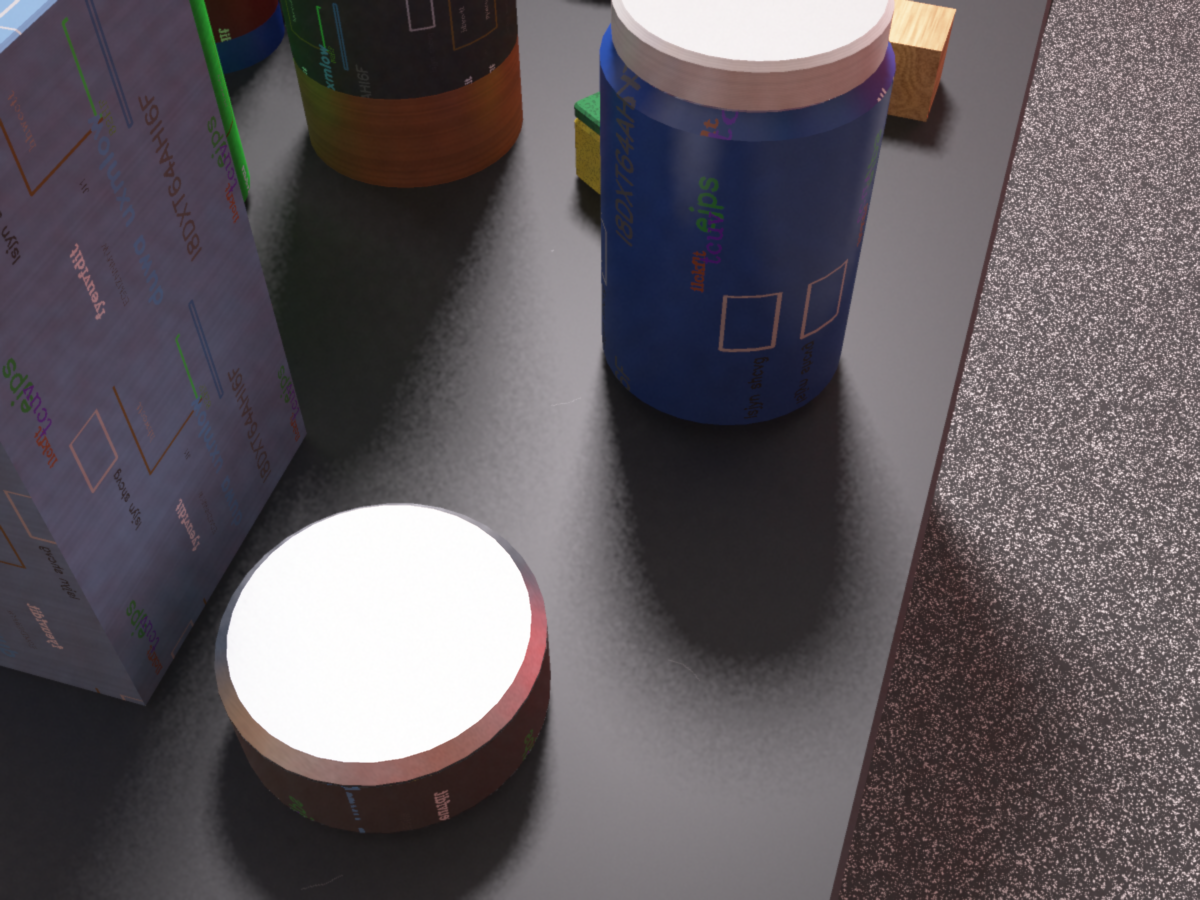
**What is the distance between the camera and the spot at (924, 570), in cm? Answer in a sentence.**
The spot at (924, 570) sits about 139.8 cm away.

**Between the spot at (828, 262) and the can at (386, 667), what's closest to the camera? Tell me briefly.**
Closer: the can at (386, 667)

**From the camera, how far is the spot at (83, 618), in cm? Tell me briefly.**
About 32.0 cm from the camera.

